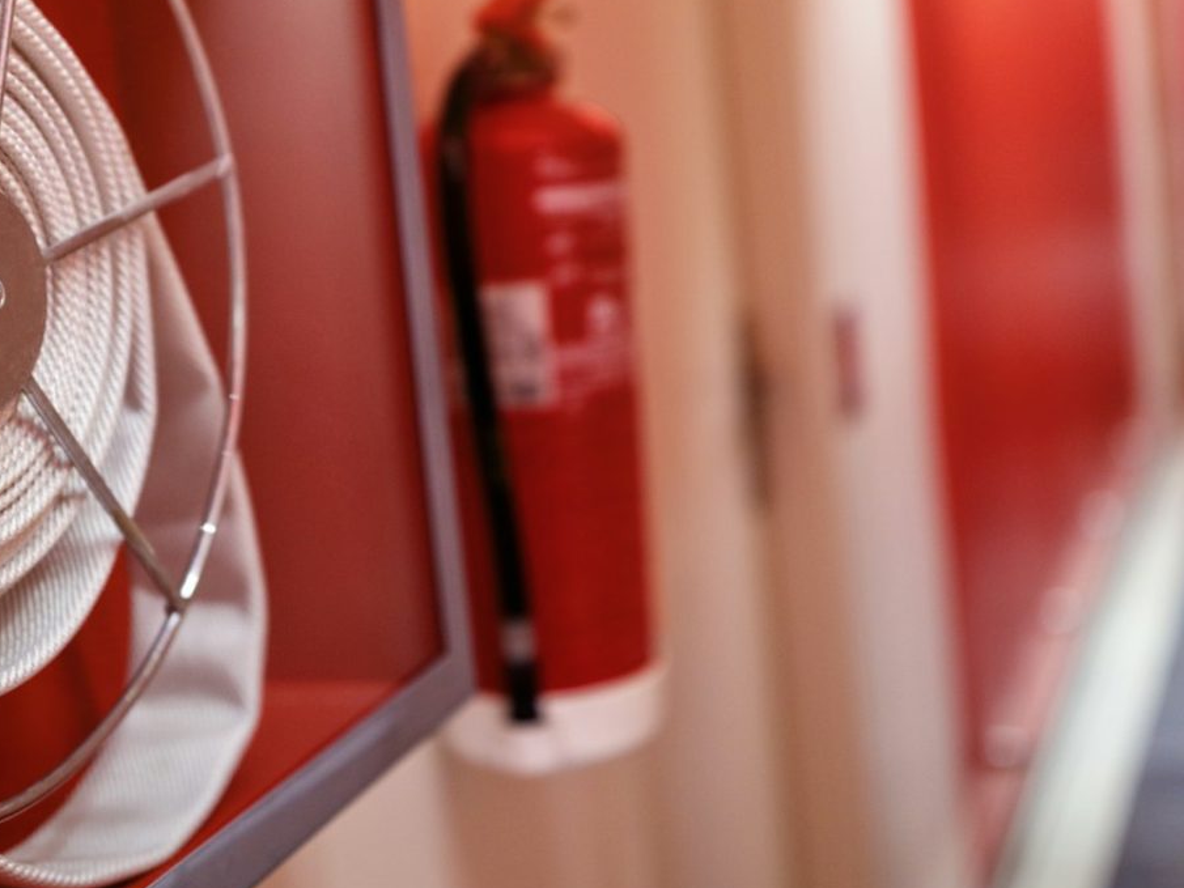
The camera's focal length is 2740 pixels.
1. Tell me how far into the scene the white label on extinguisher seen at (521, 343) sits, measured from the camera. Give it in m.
Around 1.831 m
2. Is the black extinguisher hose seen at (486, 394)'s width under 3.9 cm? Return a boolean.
True
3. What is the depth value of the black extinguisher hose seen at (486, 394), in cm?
Around 185.3 cm
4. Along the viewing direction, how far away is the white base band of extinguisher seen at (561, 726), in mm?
Around 1870 mm
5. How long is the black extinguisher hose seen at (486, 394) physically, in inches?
Around 17.6 in
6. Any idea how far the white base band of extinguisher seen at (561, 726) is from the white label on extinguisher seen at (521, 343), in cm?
Around 26.6 cm
